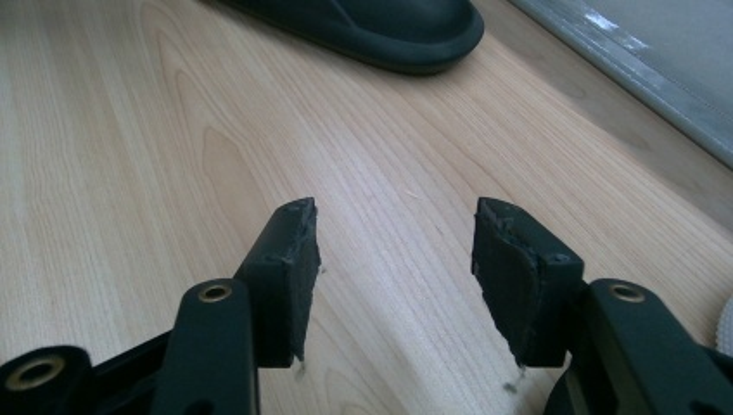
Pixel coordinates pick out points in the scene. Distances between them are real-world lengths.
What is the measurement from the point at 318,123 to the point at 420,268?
0.358 feet

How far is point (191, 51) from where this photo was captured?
26.4 centimetres

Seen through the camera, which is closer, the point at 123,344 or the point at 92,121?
the point at 123,344

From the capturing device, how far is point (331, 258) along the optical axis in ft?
0.62

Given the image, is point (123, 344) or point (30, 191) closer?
point (123, 344)

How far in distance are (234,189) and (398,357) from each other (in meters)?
0.12

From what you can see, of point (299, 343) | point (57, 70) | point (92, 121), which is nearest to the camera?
point (299, 343)

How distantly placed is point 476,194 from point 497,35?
142 millimetres

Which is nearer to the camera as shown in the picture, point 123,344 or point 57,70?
point 123,344

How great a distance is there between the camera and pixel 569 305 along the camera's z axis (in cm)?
7.3

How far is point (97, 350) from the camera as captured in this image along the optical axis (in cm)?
16.6

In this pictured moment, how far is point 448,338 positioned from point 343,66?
0.19 m

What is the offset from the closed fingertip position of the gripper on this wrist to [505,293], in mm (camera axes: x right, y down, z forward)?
(23, 13, -28)

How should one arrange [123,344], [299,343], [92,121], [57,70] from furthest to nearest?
[57,70], [92,121], [123,344], [299,343]

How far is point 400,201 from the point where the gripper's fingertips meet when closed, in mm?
94

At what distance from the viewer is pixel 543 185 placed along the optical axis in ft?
0.69

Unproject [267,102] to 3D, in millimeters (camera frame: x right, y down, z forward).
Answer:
(-63, -67, 240)

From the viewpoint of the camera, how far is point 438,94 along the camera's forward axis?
24.5 cm

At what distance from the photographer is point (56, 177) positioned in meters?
0.21

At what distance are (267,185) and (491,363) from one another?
0.14 m

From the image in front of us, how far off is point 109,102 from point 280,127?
114 mm

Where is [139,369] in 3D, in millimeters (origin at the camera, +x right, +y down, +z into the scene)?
(-39, 28, 64)

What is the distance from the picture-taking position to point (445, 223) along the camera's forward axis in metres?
0.20

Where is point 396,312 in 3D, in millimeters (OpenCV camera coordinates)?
(15, 49, 176)

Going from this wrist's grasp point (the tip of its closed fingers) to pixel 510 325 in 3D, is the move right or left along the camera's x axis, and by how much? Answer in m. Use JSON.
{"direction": "right", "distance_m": 0.023}

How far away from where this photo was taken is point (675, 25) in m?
0.28

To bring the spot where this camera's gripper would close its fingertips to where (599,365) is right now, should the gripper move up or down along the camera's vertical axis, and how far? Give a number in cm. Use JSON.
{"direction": "down", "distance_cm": 2.0}
